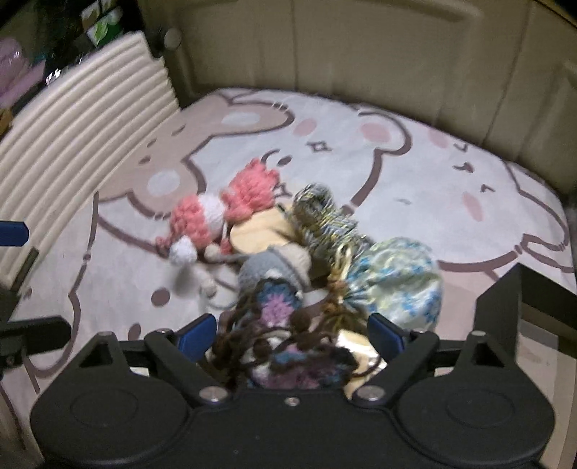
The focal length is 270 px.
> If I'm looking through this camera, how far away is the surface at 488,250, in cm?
Approx. 25.2 cm
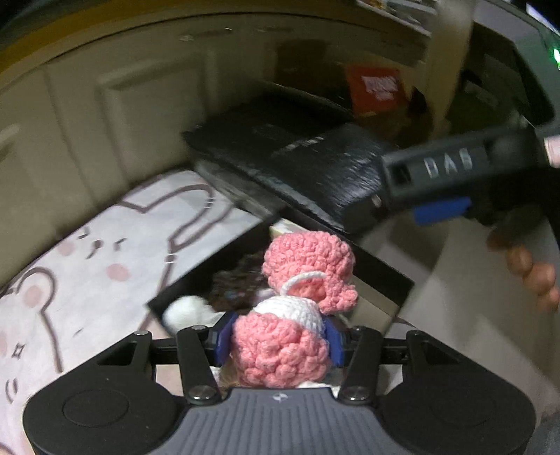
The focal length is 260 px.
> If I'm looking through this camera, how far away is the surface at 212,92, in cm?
Approx. 42.4 cm
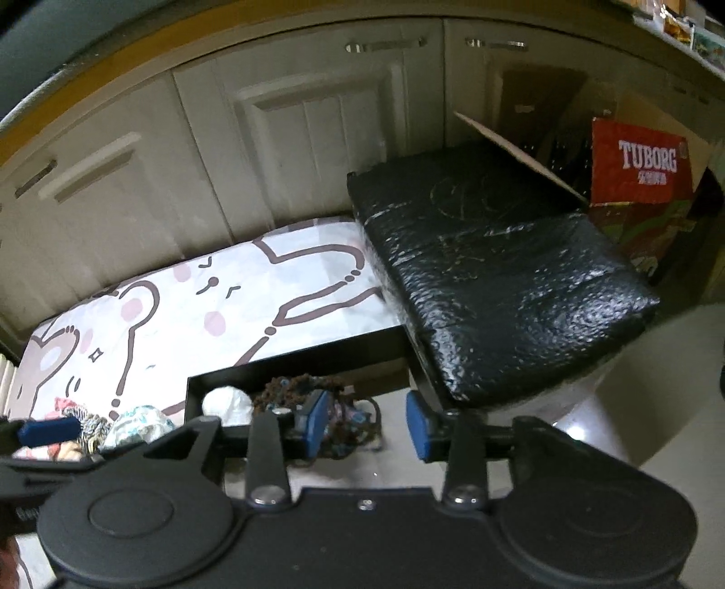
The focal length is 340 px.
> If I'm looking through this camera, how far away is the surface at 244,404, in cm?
Approx. 26.6 cm
